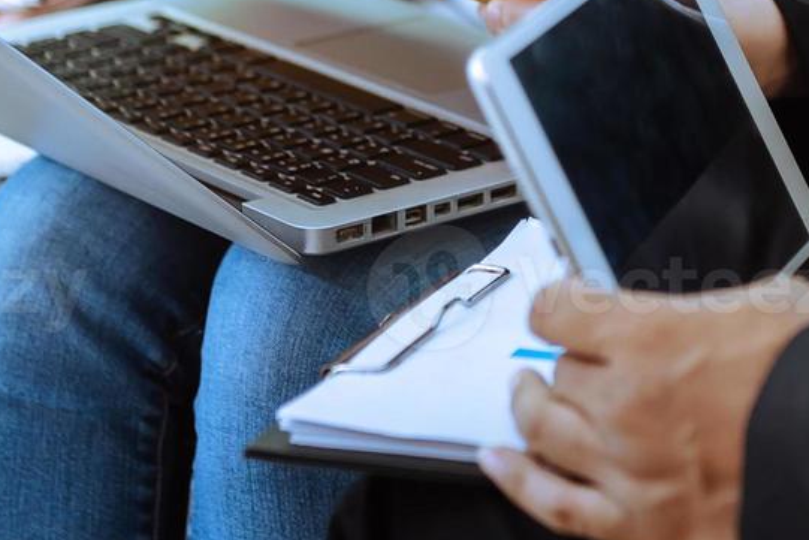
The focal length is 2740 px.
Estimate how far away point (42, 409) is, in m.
1.02
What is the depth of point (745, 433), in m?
0.77
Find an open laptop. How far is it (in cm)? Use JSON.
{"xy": [142, 75], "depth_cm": 113.8}
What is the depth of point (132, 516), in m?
1.05
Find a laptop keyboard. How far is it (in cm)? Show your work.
Pixel: (257, 112)
Opposite edges: (20, 47), (495, 160)
Span in the image = sqrt((495 - 20)^2 + (160 - 47)^2) = 488 px
Actual span ≈ 19.5 cm
Distance = focal length * actual span / span in the image = 2740 * 19.5 / 488 = 109.5 cm
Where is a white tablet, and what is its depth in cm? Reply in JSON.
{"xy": [645, 127], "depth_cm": 86.8}
